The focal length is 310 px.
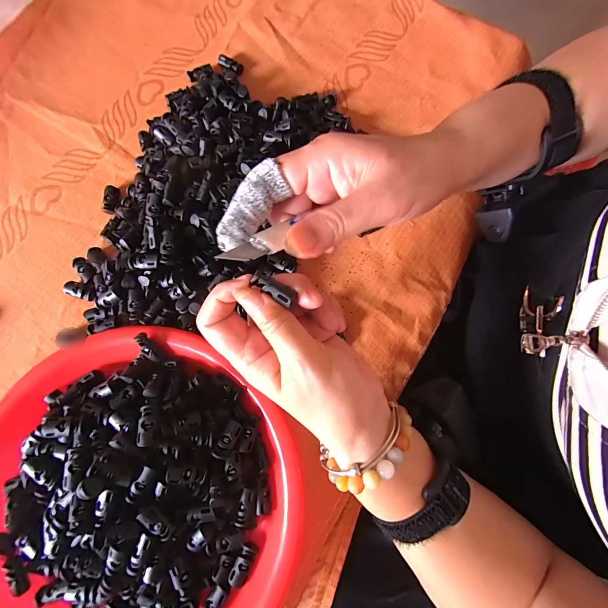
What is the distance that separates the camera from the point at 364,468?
0.18m

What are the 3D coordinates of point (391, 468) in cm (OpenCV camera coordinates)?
(5.1, 9.5, 18.0)

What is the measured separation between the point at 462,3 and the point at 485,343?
1.78 m

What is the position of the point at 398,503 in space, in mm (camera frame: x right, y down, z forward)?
(60, 125, 195)

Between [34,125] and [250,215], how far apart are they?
0.34 meters

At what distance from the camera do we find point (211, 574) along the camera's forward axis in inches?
9.22

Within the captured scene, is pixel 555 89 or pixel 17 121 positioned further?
pixel 17 121

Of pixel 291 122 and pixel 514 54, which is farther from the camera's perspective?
pixel 514 54

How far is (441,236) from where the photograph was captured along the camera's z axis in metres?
0.30

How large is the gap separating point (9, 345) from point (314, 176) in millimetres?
322

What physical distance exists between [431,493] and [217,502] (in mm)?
146

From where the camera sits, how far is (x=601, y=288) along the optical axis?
0.17 meters

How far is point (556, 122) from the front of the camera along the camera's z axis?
205mm

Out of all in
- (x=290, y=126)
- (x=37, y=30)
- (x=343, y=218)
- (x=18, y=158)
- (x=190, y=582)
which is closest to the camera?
(x=343, y=218)

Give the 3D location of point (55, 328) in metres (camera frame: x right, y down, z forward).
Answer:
(-0.230, 0.022, 0.288)

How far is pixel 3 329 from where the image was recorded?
0.955 ft

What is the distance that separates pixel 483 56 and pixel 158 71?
1.175 ft

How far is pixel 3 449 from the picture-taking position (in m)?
0.25

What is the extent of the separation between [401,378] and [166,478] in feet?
0.69

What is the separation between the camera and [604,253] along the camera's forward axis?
17.0 centimetres

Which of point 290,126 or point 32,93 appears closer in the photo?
point 290,126

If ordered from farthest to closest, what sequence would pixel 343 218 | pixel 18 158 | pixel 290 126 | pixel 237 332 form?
pixel 18 158 > pixel 290 126 > pixel 237 332 > pixel 343 218

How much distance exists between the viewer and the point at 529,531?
0.24m
